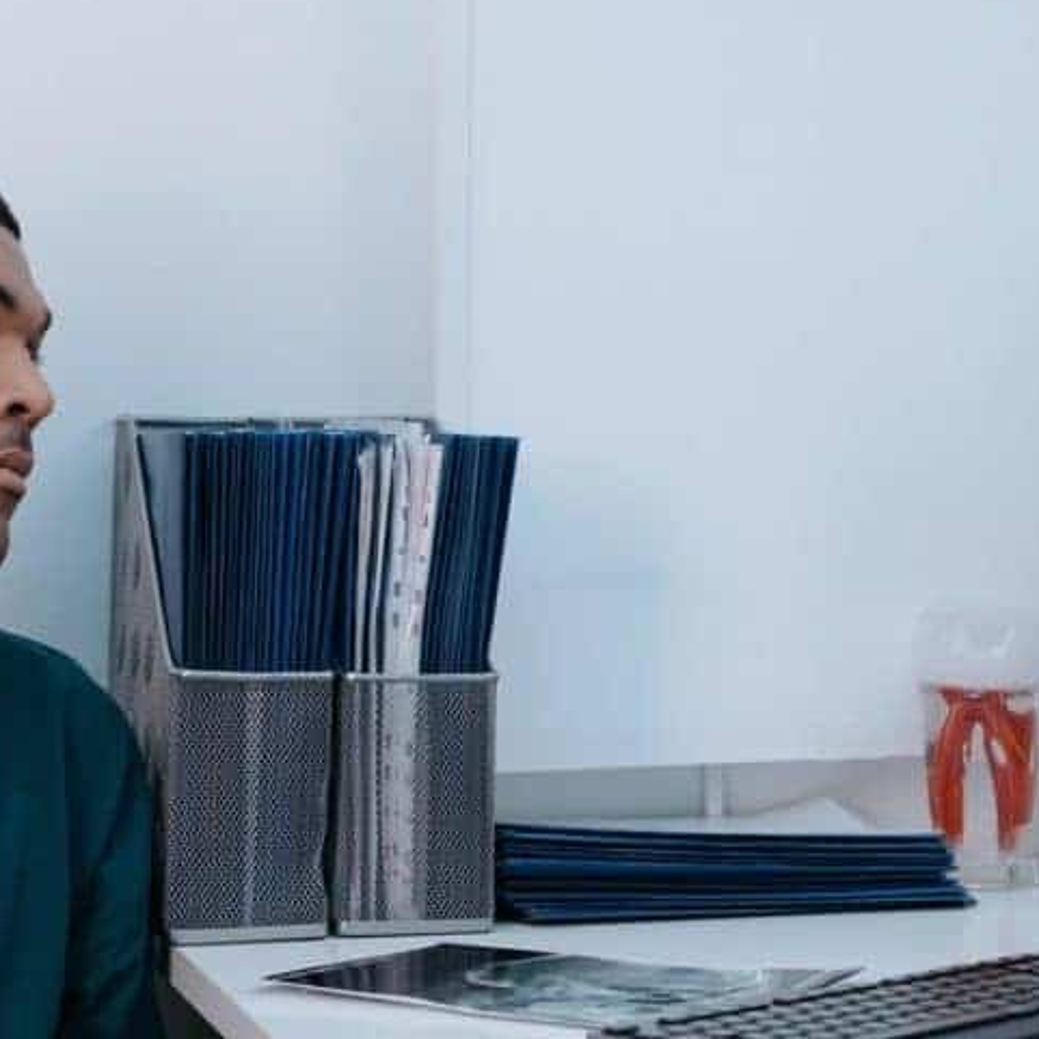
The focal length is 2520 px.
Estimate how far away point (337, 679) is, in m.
1.683
